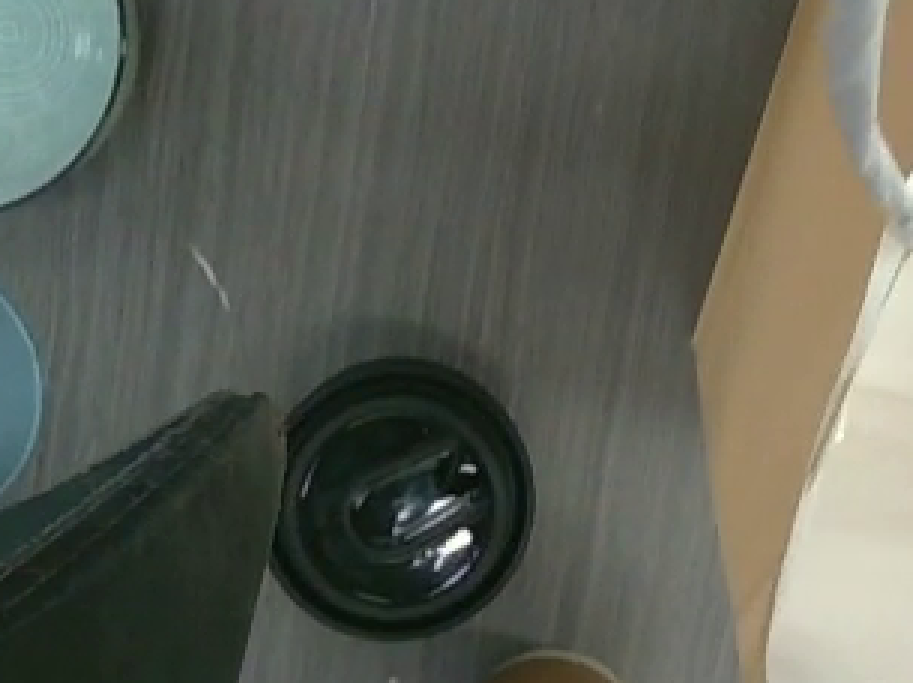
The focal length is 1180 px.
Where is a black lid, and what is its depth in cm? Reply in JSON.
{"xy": [408, 474], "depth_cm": 37.0}
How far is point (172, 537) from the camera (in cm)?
11.3
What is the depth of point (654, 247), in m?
0.404
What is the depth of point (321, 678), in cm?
42.5
